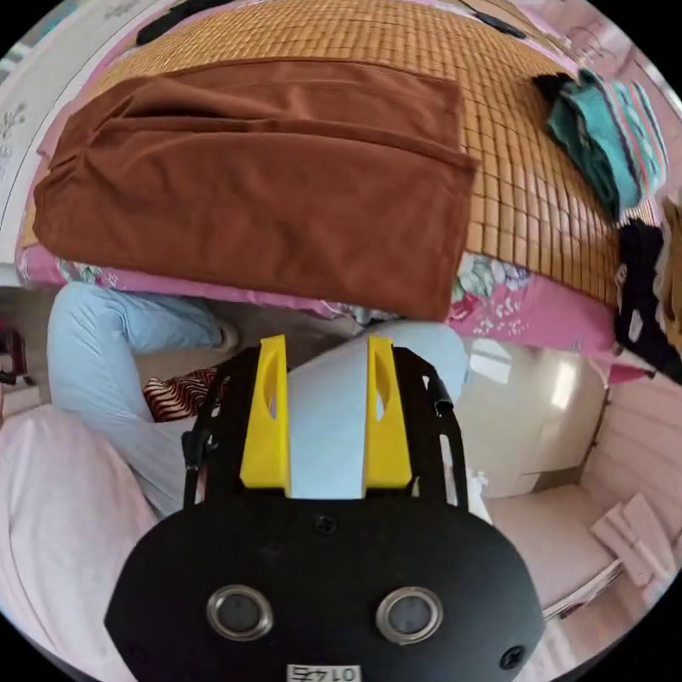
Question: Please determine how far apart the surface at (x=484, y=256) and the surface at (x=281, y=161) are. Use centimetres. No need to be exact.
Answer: 25 cm

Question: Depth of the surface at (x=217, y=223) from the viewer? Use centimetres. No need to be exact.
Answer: 23 cm

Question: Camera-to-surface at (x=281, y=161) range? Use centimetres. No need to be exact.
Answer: 21 cm

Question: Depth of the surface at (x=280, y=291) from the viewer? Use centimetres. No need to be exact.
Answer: 25 cm

